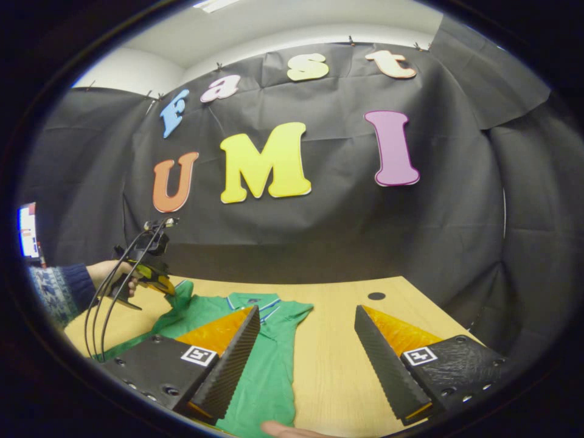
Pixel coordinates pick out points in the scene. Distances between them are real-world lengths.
- measured distance the spot at 423,276 to the spot at 362,155: 514 mm
- additional distance the spot at 262,231 beyond the spot at 413,175: 142 mm
- the spot at 283,177 z distance from camera: 650 mm
- depth reading for the spot at 414,303: 400 mm
- depth reading for the spot at 362,155: 570 mm
- Distance (the spot at 413,175, the spot at 414,303): 437 mm
- the spot at 423,276 distance to camera: 535 mm
- camera depth of the spot at 256,219: 661 mm
